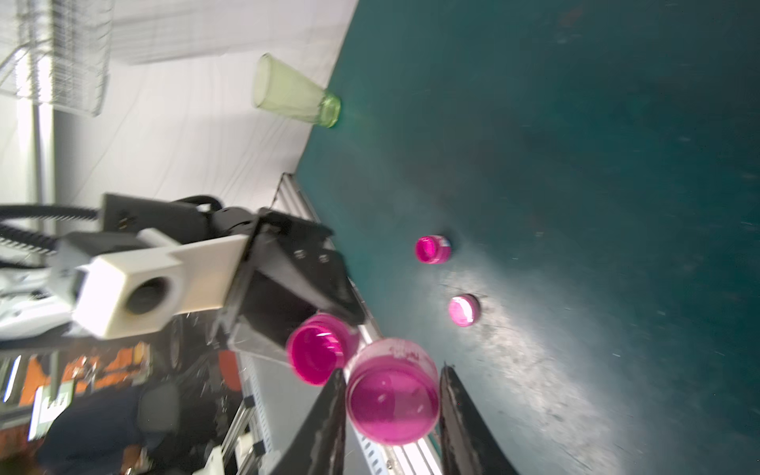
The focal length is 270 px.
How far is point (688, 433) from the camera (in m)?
0.19
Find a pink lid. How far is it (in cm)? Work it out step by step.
Position in the image: (463, 305)
Edges: (449, 314), (479, 306)
Size in pixels = √((479 - 449)² + (314 - 306)²) = 31 px
True size ≈ 3.5 cm
Distance from the camera = focal length × true size / size in pixels = 270 × 3.5 / 31 = 30.5 cm
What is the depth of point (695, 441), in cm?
18.6
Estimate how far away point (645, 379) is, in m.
0.21
